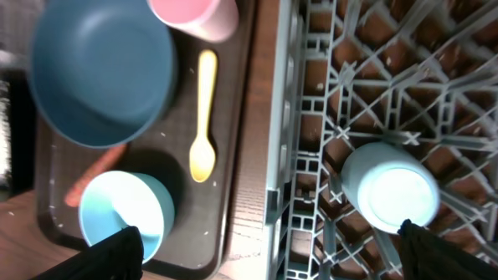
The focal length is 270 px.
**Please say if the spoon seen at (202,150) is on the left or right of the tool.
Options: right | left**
left

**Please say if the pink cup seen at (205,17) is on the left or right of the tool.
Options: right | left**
left

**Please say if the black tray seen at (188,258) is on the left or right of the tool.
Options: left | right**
left

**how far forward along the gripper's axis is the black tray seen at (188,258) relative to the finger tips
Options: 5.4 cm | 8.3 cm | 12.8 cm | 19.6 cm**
19.6 cm

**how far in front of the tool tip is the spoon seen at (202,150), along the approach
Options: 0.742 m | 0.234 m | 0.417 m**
0.234 m

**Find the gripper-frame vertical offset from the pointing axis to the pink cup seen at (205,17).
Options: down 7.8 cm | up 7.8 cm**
up 7.8 cm

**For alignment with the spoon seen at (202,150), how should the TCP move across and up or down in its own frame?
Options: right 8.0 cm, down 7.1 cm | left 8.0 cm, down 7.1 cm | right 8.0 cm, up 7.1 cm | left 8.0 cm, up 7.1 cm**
left 8.0 cm, down 7.1 cm

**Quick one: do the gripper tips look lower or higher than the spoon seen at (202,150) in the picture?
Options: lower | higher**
lower

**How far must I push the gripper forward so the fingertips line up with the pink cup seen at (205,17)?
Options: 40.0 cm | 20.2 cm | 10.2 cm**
20.2 cm

